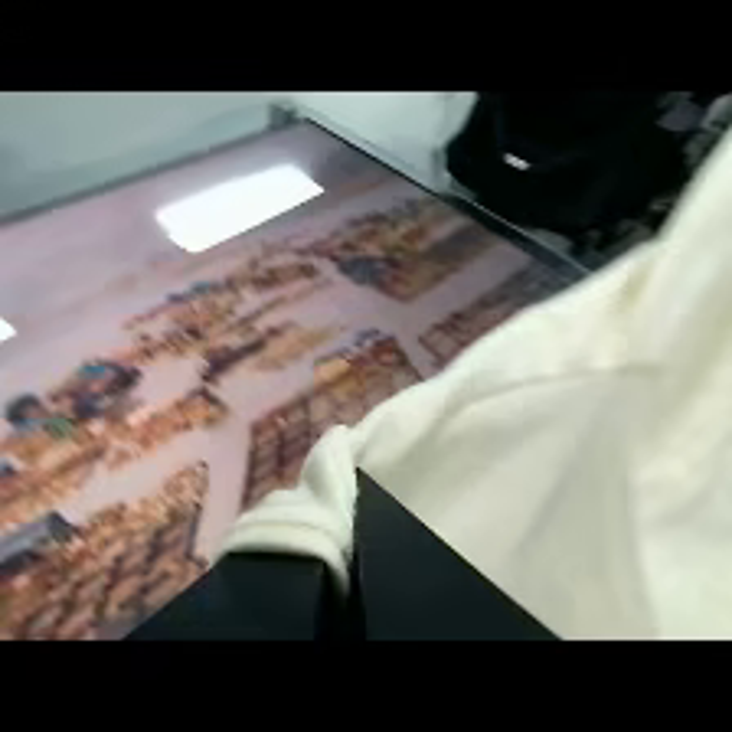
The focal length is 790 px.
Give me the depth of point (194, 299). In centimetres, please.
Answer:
approximately 101.1cm
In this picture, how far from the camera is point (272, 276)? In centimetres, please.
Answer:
approximately 107.9cm
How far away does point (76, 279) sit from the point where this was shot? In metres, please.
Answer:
approximately 0.999m
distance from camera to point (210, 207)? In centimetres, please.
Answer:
approximately 117.6cm
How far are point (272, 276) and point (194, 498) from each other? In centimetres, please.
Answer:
approximately 39.2cm
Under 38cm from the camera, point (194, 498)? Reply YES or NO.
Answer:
NO
